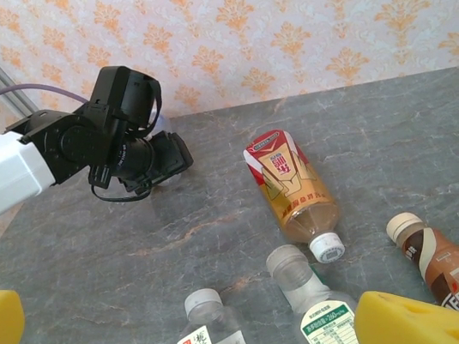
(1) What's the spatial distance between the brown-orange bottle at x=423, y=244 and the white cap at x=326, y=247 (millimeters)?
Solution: about 82 millimeters
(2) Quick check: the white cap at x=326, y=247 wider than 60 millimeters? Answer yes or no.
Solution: no
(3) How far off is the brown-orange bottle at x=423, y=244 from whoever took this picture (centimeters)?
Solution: about 30.0 centimeters
